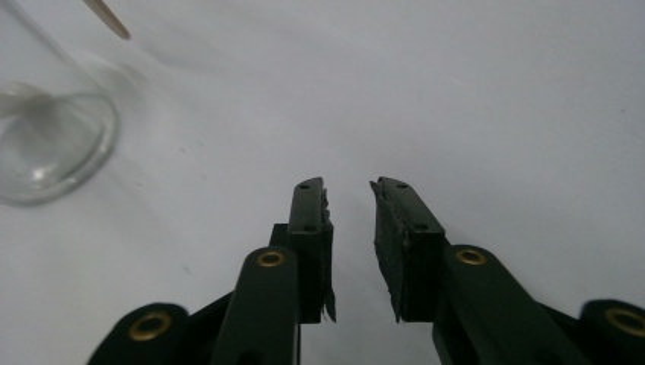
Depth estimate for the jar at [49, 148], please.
Somewhere near 183 millimeters.
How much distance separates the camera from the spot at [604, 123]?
159 millimeters, roughly.
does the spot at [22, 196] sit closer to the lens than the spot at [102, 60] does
Yep
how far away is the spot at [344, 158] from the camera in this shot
Depth: 163 millimeters.
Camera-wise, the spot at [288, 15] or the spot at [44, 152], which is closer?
Going with the spot at [44, 152].
